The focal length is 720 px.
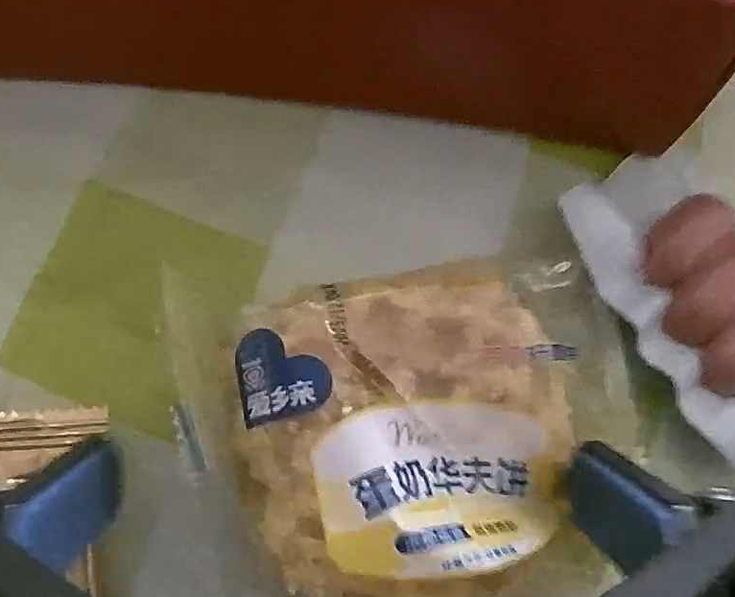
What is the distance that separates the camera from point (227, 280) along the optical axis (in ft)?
0.585

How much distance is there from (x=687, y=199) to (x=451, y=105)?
0.072 m

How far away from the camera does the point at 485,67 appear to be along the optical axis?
6.91 inches

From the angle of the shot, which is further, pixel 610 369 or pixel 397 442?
pixel 610 369

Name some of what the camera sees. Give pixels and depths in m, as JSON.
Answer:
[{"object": "gold wrapped bar", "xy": [3, 446], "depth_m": 0.150}, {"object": "red box", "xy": [251, 24], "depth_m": 0.168}]

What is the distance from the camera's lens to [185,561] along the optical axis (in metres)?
0.155

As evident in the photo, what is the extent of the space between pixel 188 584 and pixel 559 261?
0.411ft

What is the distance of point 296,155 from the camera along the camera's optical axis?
19.2 centimetres

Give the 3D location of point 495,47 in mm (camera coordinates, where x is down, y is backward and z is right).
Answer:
(-62, -168, 32)

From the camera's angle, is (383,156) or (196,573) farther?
(383,156)

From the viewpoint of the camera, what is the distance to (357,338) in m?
0.139

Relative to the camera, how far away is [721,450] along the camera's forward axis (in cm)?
16.3

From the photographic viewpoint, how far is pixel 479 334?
13.7 centimetres

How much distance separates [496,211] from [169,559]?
4.82 inches

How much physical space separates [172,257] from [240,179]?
0.028 meters

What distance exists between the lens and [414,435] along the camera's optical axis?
12.5cm

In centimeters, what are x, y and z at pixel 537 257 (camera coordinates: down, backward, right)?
(-1.1, -19.0, 4.6)
